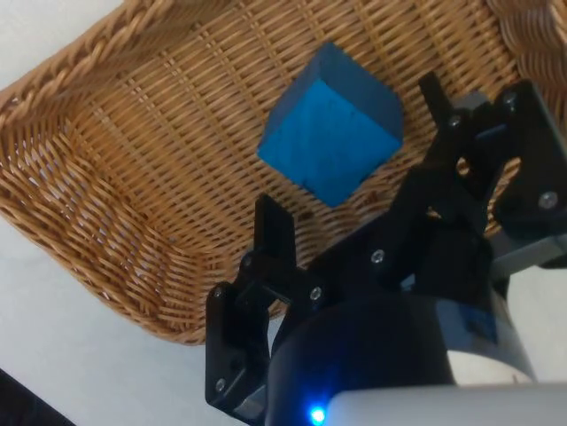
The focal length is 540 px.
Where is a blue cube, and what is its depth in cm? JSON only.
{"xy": [332, 135], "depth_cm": 24.1}
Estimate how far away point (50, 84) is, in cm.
24.9
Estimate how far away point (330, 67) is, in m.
0.243
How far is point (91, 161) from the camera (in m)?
0.334
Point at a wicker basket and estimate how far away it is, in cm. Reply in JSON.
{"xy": [107, 178], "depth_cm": 33.9}
